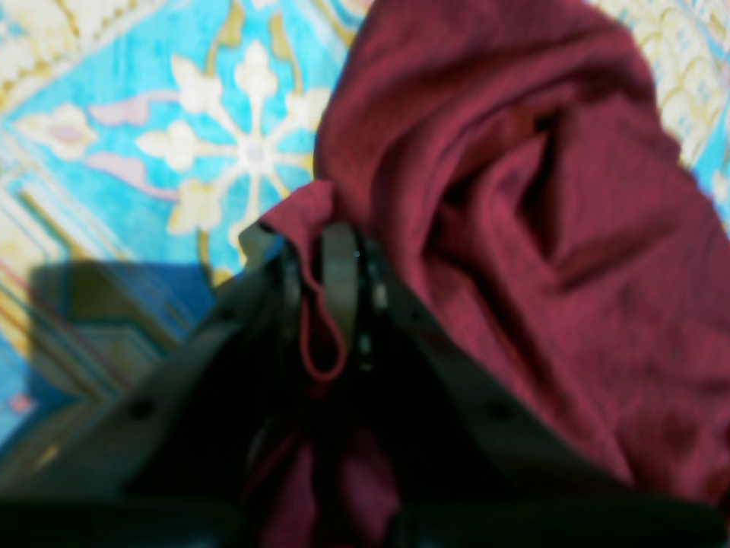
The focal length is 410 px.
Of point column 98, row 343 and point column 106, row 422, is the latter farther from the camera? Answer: no
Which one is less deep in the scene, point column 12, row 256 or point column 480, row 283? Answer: point column 12, row 256
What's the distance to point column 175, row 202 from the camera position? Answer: ~4.3 inches
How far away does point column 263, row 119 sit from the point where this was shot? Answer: ~4.9 inches
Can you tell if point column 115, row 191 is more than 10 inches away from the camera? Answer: no
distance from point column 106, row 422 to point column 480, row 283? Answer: ~4.7 inches
